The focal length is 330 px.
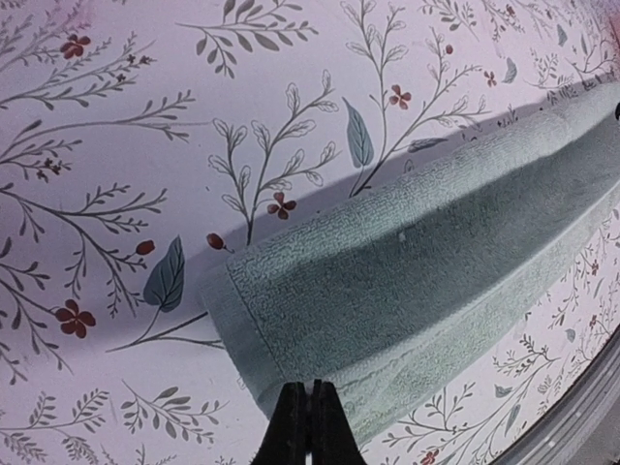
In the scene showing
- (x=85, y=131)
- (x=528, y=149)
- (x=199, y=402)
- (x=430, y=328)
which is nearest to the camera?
(x=85, y=131)

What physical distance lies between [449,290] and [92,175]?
186mm

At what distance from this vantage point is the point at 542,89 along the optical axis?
205 mm

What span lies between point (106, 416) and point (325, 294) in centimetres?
12.7

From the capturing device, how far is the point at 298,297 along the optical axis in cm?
14.9

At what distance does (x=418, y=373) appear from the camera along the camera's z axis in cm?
16.9

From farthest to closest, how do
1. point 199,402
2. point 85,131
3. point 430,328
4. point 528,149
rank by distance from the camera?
point 528,149
point 430,328
point 199,402
point 85,131

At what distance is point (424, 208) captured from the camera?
0.170 meters

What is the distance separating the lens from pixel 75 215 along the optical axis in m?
0.119

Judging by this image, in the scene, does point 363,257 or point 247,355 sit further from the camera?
point 363,257

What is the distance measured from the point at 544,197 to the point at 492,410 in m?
0.168

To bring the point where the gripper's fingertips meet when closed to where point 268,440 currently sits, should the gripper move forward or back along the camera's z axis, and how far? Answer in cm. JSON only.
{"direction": "back", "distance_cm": 3.1}

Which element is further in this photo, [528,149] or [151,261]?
[528,149]

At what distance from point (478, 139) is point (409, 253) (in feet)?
0.284

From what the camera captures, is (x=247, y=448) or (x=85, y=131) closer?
(x=85, y=131)

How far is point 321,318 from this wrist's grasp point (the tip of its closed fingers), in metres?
0.057

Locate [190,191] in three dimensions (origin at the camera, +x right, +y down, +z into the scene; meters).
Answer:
(-0.050, -0.016, 0.134)

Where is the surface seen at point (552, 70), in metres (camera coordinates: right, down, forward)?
(0.215, -0.138, 0.211)

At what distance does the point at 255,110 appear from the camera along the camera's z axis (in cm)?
14.1

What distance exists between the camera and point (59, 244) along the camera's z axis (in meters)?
0.117

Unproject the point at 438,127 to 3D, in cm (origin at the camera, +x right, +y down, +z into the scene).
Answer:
(7.4, -5.7, 17.1)

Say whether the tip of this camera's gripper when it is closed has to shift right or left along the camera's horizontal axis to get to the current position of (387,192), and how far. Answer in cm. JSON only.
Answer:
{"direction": "right", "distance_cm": 4.0}

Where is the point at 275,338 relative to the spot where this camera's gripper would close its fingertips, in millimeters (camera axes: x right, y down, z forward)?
(-14, -2, 48)

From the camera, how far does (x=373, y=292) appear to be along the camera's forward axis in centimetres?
15.8

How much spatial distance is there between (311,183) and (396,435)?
0.532ft

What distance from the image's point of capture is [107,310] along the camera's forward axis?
125 millimetres

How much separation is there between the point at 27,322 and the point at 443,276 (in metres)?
0.213
